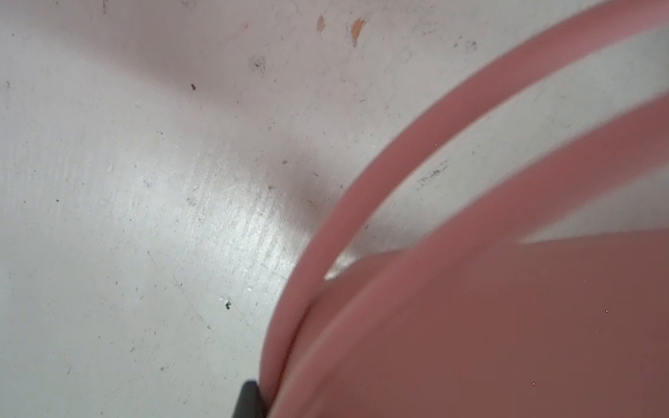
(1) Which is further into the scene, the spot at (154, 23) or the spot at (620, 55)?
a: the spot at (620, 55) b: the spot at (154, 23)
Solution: a
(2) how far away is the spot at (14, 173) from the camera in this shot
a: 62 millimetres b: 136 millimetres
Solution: b
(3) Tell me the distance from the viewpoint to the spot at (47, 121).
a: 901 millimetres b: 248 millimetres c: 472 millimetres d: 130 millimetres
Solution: d
